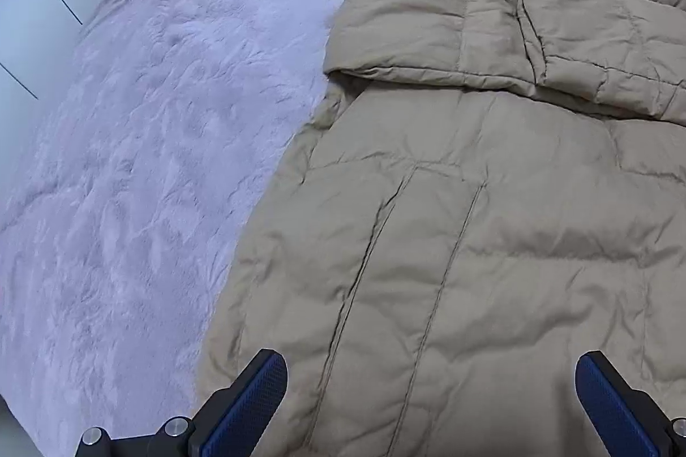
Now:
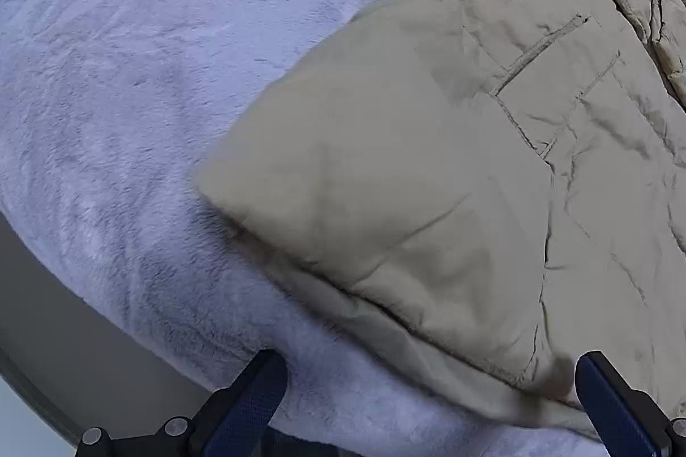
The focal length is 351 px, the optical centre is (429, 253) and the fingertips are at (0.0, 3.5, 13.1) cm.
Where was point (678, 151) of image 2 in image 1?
[640, 244]
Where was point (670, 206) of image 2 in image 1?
[648, 351]
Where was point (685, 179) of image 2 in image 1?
[670, 274]
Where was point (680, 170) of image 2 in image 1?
[655, 269]
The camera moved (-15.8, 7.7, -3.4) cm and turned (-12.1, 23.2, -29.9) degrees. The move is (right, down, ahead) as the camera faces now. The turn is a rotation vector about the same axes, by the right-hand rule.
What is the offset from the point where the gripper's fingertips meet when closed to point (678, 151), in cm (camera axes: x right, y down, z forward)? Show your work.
Same point in image 1: (640, 244)
Lens distortion: too large to triangulate
Depth ≈ 21.4 cm
Right of the camera ≈ 19.4 cm
Down from the camera ≈ -8.0 cm
From the fingertips = (right, down, depth) - fingertips = (19.4, -8.0, 21.4) - (0.0, 3.5, 13.1) = (19.4, -11.5, 8.3) cm
Would closing now pinch that exact spot? no
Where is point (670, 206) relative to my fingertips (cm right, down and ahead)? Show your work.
Same point in image 1: (648, 351)
Lens distortion: too large to triangulate
Depth ≈ 20.5 cm
Right of the camera ≈ 17.1 cm
Down from the camera ≈ -3.4 cm
From the fingertips = (right, down, depth) - fingertips = (17.1, -3.4, 20.5) - (0.0, 3.5, 13.1) = (17.1, -6.9, 7.4) cm
Would closing now pinch that exact spot? no
